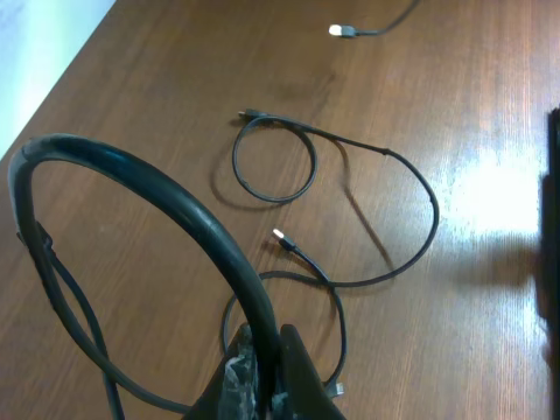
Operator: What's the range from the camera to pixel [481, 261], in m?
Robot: Depth: 0.457 m.
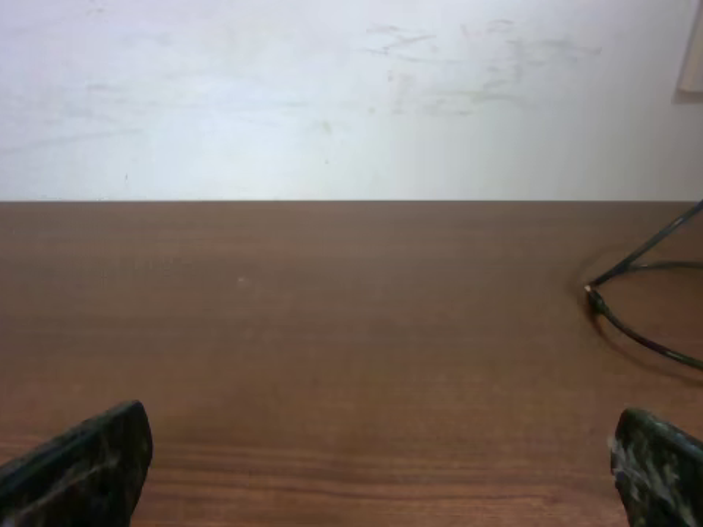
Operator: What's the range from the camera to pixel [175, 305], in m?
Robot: Depth: 0.440 m.
